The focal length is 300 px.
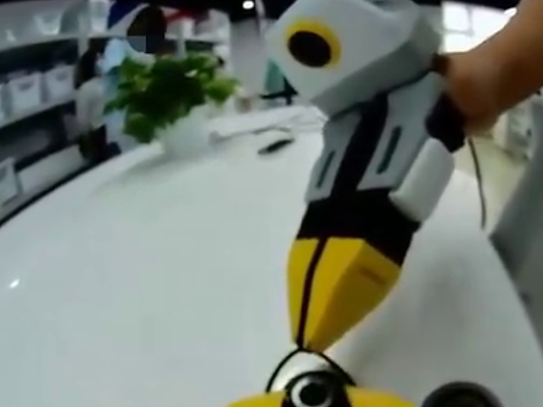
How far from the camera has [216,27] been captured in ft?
13.320

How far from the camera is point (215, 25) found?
158.63 inches

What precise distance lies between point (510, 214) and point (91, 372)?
1.230ft

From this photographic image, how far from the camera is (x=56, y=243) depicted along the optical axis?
39.3 centimetres

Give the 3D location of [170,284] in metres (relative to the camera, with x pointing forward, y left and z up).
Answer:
(0.240, 0.088, -0.066)

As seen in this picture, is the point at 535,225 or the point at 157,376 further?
the point at 535,225

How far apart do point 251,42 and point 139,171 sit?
15.616ft

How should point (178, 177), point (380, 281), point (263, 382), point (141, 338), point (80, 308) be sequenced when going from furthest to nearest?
point (178, 177), point (80, 308), point (141, 338), point (263, 382), point (380, 281)

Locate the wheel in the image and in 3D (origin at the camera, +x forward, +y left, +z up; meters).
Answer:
(314,395), at (0.109, -0.017, -0.082)

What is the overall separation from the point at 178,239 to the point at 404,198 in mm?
266

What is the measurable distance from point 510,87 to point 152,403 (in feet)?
0.969

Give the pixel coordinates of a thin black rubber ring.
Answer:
(299,361)

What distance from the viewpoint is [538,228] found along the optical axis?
0.604 ft

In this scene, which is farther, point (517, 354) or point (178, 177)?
point (178, 177)

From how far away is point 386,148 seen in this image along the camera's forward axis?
11.8 centimetres

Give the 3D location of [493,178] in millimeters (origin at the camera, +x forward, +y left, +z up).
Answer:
(2085, -1897, 299)

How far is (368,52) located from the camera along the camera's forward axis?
4.66 inches

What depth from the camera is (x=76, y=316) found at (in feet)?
0.703

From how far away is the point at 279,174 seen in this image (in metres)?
0.469
